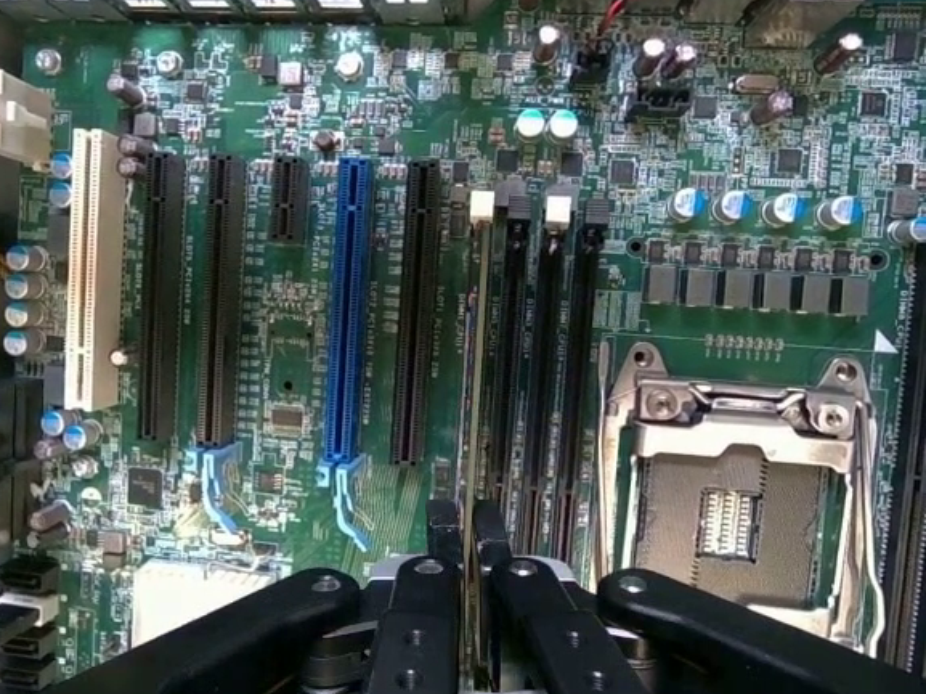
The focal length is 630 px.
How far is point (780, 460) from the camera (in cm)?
17.3
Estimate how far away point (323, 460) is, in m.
0.19
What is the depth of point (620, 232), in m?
0.18
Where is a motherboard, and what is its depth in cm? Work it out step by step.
Pixel: (528, 264)
Endpoints: (8, 343), (910, 316)
Apparent size = sqrt((910 - 8)^2 + (343 - 316)^2) = 902 px
Actual size ≈ 26.9 cm
Depth = focal length * actual size / apparent size = 630 * 26.9 / 902 = 18.8 cm
